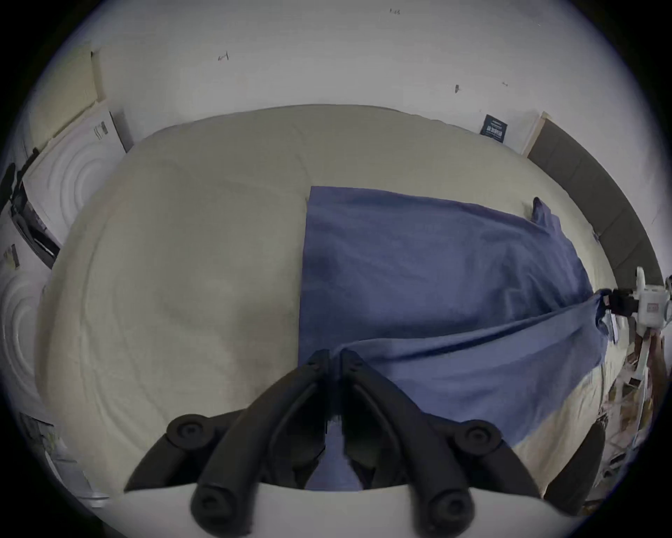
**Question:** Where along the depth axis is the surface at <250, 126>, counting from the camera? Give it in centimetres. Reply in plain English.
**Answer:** 41.7 cm, roughly.

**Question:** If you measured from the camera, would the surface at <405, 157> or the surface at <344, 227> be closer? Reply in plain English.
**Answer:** The surface at <344, 227> is the nearer one.

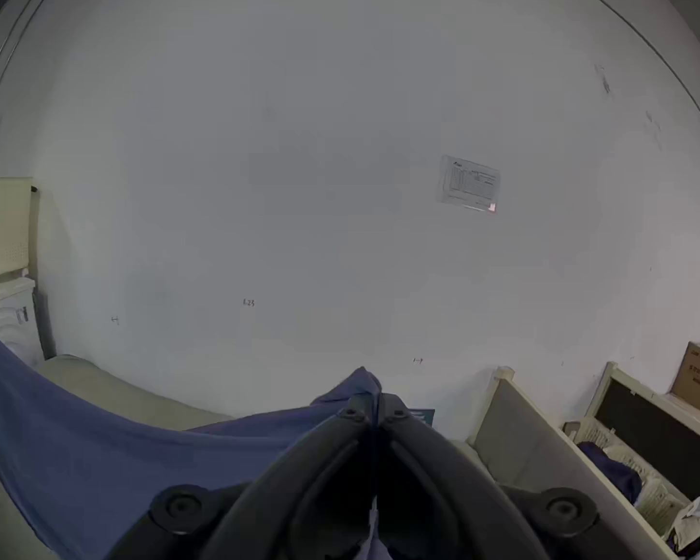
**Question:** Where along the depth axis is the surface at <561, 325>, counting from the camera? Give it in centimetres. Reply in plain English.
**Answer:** 95.1 cm, roughly.

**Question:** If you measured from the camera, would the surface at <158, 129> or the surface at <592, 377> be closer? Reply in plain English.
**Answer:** The surface at <158, 129> is the nearer one.

